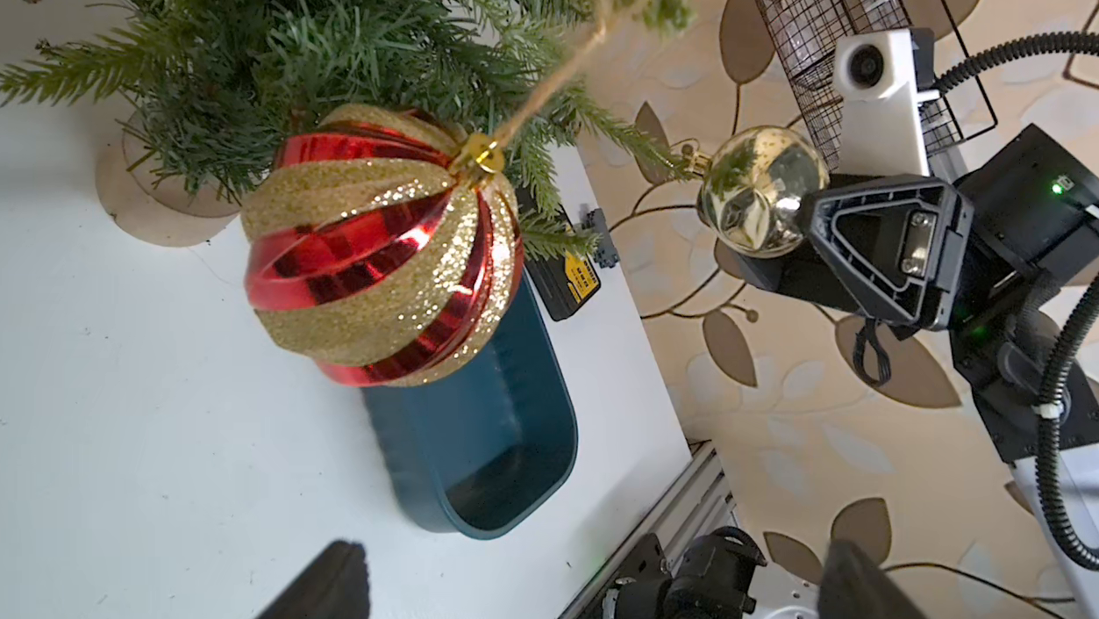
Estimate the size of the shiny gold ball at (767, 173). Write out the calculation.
Real size ≈ 5.8 cm
Opposite edges: (735, 249), (787, 129)
Size in the image = √((787 - 735)² + (249 - 129)²) = 131 px
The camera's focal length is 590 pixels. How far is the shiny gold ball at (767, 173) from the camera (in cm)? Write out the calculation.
Depth = focal length × real size / size in the image = 590 × 5.8 / 131 = 26.1 cm
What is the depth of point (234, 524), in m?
0.35
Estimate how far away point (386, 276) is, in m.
0.14
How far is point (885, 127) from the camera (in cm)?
32.0
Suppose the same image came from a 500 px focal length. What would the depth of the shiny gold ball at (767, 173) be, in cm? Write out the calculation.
Depth = focal length × real size / size in the image = 500 × 5.8 / 131 = 22.1 cm
